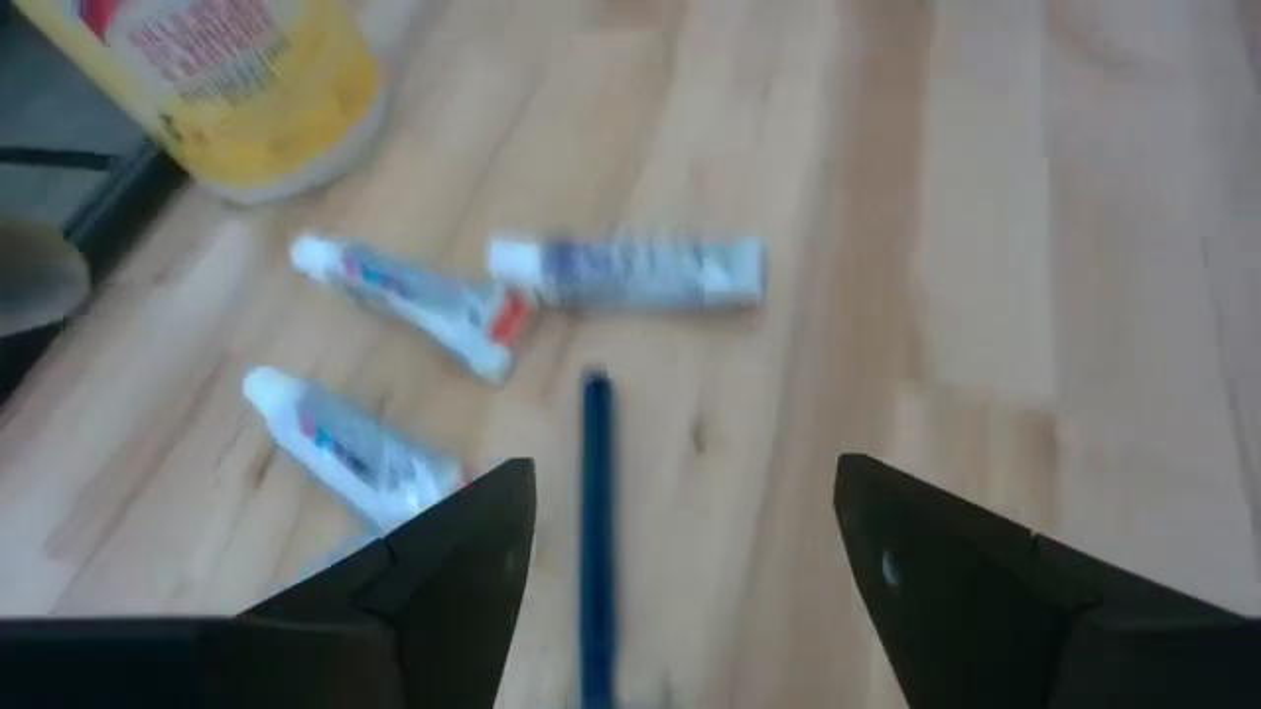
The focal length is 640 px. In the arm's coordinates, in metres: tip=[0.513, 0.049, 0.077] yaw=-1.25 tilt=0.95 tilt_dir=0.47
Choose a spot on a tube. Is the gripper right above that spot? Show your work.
Tube: pixel (387, 473)
Where the gripper would land: (734, 591)
Gap right in the picture ~ -0.109 m
Gap up in the picture ~ 0.038 m
Picture right, in the arm's axes = (cos(yaw), sin(yaw)) = (cos(-1.25), sin(-1.25)) = (0.315, -0.949)
Picture up, in the arm's axes = (-sin(yaw), cos(yaw)) = (0.949, 0.315)
Move = gap right * picture right + gap up * picture up = -0.109 * (0.315, -0.949) + 0.038 * (0.949, 0.315) = (0.002, 0.115) m
Goal = tip + move = (0.513, 0.049) + (0.002, 0.115) = (0.515, 0.164) m
Length of the move = sqrt(0.002**2 + 0.115**2) = 0.115 m
Lined up (within 0.02 m)? 0.115 >= 0.02, so no
